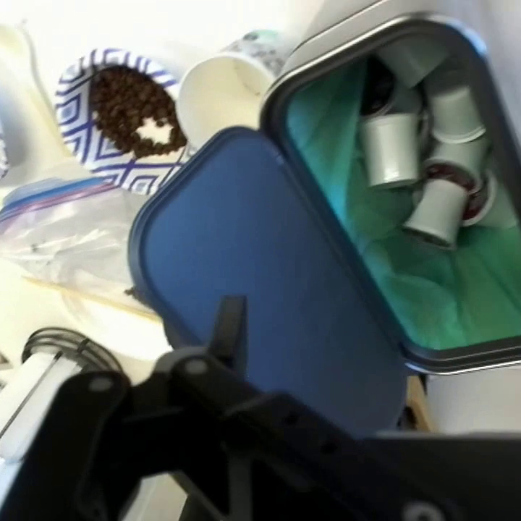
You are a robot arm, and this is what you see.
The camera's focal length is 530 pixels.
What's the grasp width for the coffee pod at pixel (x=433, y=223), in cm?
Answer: 3.6 cm.
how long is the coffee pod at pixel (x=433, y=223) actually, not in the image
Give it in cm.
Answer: 5.1 cm.
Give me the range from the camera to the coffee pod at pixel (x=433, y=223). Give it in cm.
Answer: 41.7 cm.
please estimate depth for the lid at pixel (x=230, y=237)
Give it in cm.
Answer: 27.0 cm.
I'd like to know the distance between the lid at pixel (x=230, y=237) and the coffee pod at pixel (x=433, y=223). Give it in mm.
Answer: 206 mm.
